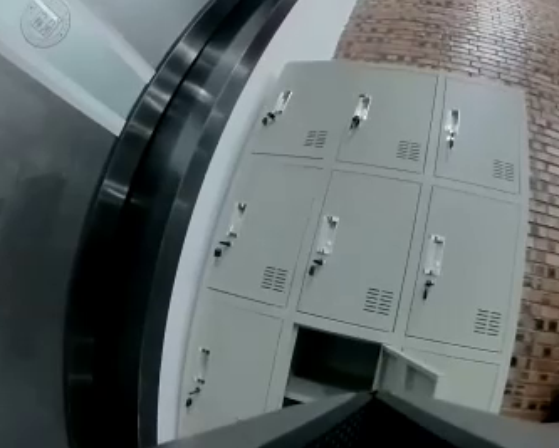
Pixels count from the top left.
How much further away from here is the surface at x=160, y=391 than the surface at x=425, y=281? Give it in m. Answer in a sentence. I'd say 0.107 meters.
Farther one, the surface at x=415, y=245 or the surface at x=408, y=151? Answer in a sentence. It would be the surface at x=408, y=151.
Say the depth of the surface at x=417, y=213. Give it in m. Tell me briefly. 0.600 meters, roughly.
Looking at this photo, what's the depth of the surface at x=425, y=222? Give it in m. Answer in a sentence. It's roughly 0.583 meters from the lens.
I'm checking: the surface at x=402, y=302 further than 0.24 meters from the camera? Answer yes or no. Yes.
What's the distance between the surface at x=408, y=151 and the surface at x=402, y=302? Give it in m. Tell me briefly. Estimated: 0.436 meters.
